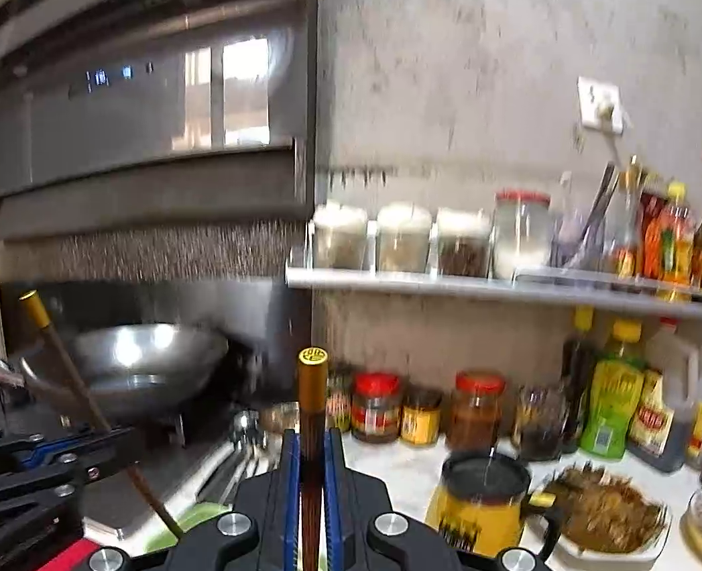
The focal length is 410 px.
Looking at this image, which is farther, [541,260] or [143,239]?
[143,239]

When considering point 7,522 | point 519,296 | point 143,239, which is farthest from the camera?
point 143,239

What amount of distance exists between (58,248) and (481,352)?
3.142ft

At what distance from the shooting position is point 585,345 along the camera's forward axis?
0.616m

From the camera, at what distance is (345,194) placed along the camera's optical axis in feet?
2.294

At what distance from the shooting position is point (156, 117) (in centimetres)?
67.7

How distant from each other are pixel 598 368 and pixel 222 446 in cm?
65.3

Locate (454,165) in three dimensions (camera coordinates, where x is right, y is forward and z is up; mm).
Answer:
(176, 664, 204)

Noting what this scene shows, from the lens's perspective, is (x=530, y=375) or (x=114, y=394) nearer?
(x=114, y=394)

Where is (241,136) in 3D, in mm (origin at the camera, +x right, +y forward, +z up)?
(-182, 665, 261)

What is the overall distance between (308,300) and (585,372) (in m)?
0.503

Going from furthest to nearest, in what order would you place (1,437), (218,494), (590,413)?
(590,413) → (218,494) → (1,437)

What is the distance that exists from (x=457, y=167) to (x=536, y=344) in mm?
328

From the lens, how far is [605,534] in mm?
362

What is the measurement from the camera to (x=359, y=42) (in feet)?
2.168

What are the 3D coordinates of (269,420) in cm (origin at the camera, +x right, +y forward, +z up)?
(-12.8, 62.4, -21.4)

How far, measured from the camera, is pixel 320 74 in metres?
0.680

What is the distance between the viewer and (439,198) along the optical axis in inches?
26.56

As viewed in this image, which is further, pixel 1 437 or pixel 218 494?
pixel 218 494

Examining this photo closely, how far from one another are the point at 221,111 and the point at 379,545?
731 millimetres

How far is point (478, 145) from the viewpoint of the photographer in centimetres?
65.3

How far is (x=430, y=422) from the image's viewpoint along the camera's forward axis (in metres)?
0.654

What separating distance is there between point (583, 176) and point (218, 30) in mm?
689
